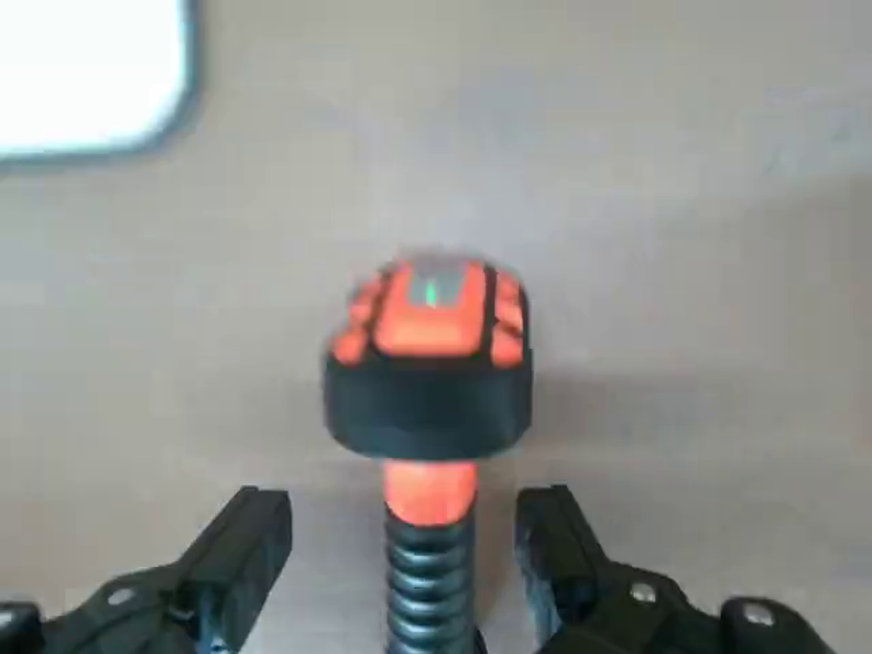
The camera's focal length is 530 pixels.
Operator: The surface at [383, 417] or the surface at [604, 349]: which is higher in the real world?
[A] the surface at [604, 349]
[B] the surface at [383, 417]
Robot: B
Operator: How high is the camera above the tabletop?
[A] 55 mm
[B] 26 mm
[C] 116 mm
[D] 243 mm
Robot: D
